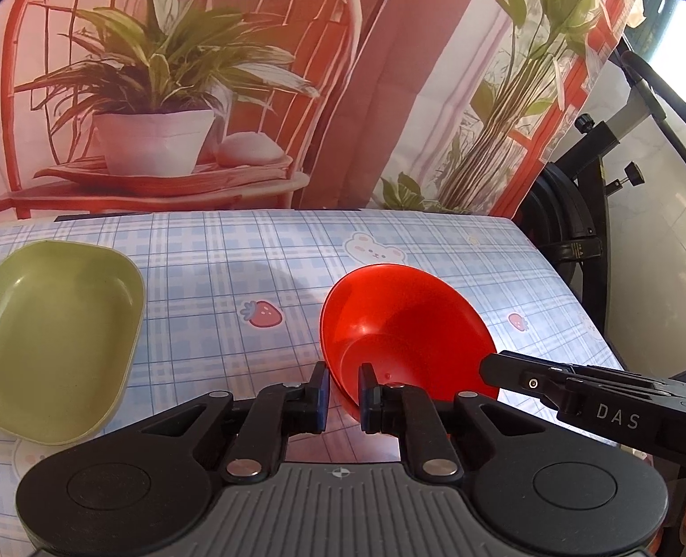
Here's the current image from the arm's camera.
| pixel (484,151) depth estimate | 0.518m. |
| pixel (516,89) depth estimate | 0.416m. |
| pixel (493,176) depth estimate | 0.567m. |
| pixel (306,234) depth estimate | 0.322m. |
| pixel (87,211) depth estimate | 0.326m. |
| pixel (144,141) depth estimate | 0.302m. |
